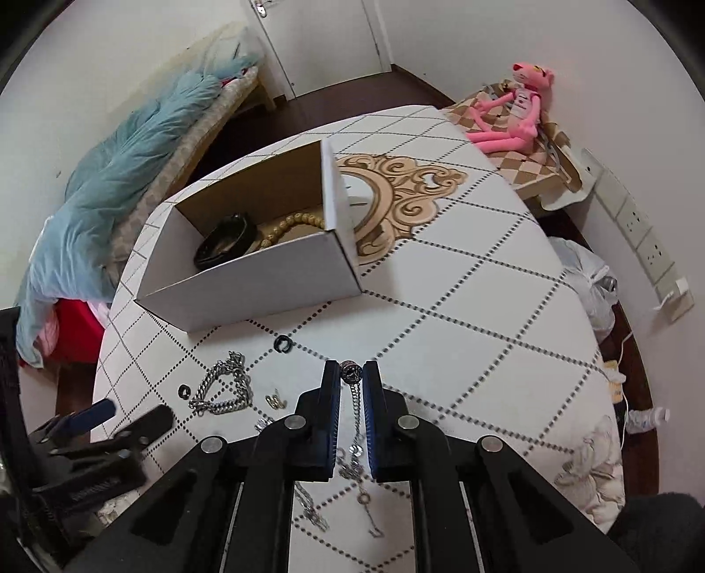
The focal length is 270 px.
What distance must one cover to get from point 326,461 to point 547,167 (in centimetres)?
77.8

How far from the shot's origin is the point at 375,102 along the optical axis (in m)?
1.38

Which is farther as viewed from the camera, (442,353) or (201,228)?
(201,228)

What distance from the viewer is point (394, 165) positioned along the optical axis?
0.883 ft

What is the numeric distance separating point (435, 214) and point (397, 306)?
0.10 metres

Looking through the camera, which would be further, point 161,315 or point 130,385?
point 130,385

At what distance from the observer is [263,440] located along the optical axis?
6.4 centimetres

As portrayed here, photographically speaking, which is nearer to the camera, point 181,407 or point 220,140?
point 181,407

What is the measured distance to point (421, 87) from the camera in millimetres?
1349

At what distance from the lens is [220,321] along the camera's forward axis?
21.9cm

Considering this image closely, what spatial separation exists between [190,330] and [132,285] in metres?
0.21

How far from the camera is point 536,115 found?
1.370ft

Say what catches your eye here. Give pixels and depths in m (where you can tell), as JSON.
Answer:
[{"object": "desk", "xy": [463, 334], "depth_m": 0.167}, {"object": "small dark bead", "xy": [351, 373], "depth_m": 0.123}, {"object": "thin silver chain", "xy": [356, 412]}, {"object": "white box", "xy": [264, 277], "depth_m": 0.171}, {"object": "black bracelet", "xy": [224, 246]}]

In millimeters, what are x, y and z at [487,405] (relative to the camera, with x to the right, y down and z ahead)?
(83, 64, 141)

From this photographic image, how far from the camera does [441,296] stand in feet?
0.60

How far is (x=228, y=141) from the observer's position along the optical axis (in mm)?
1708

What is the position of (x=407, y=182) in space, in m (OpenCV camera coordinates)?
(0.057, -0.118, 0.251)

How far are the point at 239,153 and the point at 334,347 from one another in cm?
178.7
